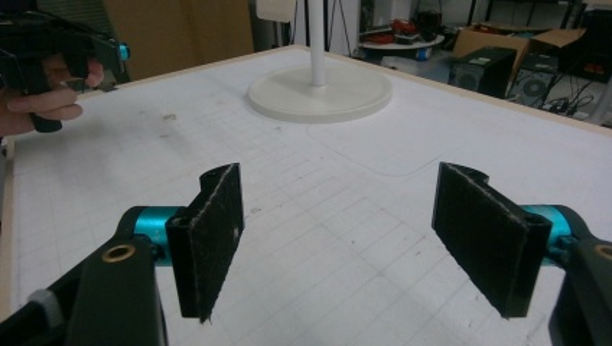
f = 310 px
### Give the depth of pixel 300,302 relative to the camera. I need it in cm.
18.9 cm

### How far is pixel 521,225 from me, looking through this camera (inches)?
2.6 in

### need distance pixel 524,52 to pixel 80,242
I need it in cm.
254.2 cm

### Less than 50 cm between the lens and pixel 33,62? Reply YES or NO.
YES

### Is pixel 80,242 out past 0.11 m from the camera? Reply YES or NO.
YES

